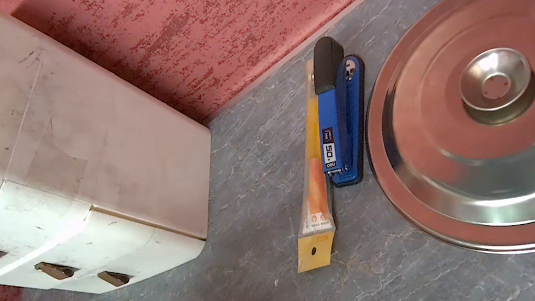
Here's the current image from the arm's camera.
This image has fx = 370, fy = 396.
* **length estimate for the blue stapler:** 148mm
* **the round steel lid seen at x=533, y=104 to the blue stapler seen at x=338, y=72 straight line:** 190mm
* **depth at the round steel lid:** 306mm
